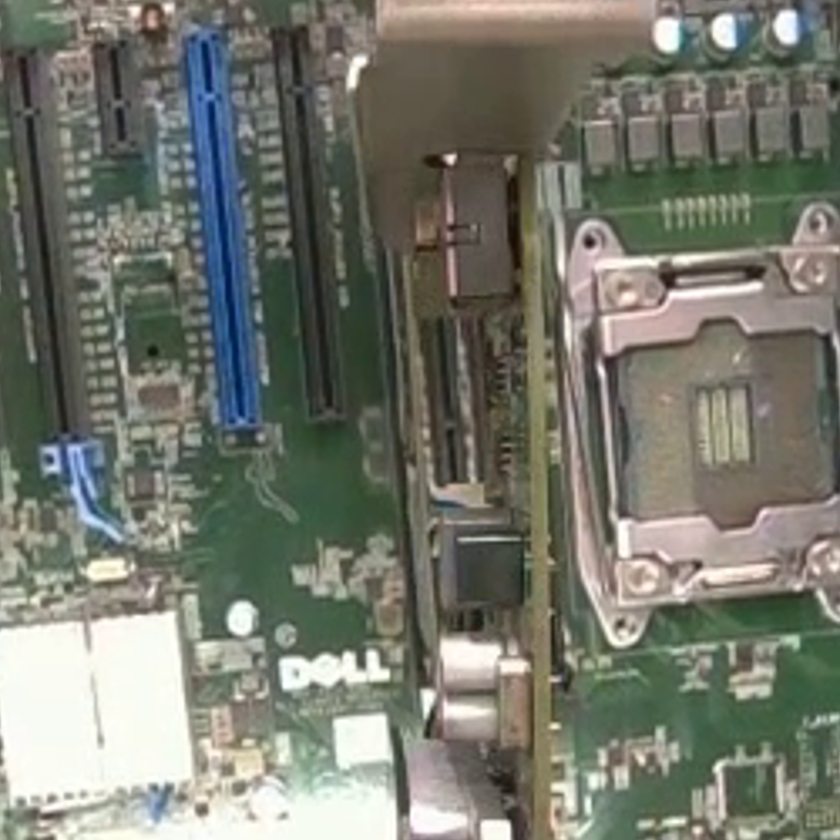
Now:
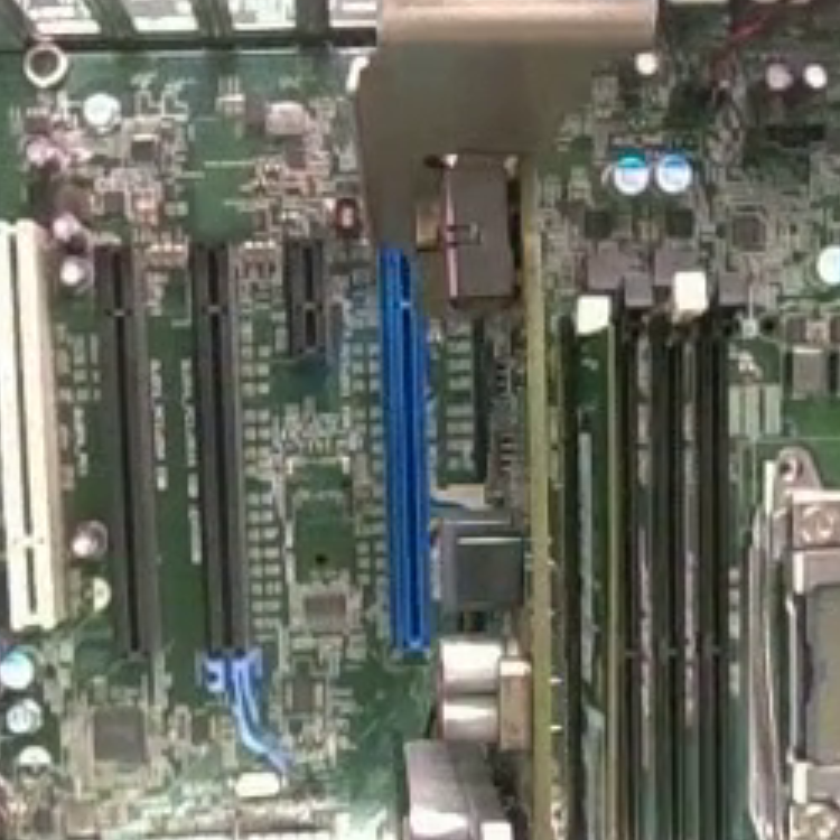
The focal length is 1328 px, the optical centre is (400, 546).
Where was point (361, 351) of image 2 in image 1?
[176, 150]
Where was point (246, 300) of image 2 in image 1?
[63, 108]
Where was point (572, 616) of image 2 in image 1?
[394, 392]
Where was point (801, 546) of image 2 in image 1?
[607, 310]
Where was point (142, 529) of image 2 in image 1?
out of view
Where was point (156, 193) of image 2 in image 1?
out of view
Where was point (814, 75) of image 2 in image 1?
out of view
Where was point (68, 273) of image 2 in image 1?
out of view
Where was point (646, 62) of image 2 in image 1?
out of view
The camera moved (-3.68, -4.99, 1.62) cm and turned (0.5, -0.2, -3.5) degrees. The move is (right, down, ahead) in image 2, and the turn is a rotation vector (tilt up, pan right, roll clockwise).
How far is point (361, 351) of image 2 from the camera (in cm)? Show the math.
Match in image 1: (176, 150)
Lens distortion: small
With the camera's turn undone = (176, 150) rotated by (-0.5, 0.2, 3.5) degrees = (205, 150)
Disparity in y = 150 − 351 = -201 px
Pixels from centre = 150 − 546 = -396 px
Depth = (focal length × move down − pixels from centre × move ahead) ÷ disparity = (1328 × (-4.99) − (-396) × 1.62) ÷ (-201) = (-6626.72 − (-641.52)) ÷ (-201) = -5985.2 ÷ (-201) = 29.8 cm
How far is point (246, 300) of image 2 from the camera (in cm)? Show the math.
Match in image 1: (63, 108)
Lens distortion: small
With the camera's turn undone = (63, 108) rotated by (-0.5, 0.2, 3.5) degrees = (96, 102)
Disparity in y = 102 − 300 = -198 px
Pixels from centre = 102 − 546 = -444 px
Depth = (focal length × move down − pixels from centre × move ahead) ÷ disparity = (1328 × (-4.99) − (-444) × 1.62) ÷ (-198) = (-6626.72 − (-719.28)) ÷ (-198) = -5907.44 ÷ (-198) = 29.8 cm
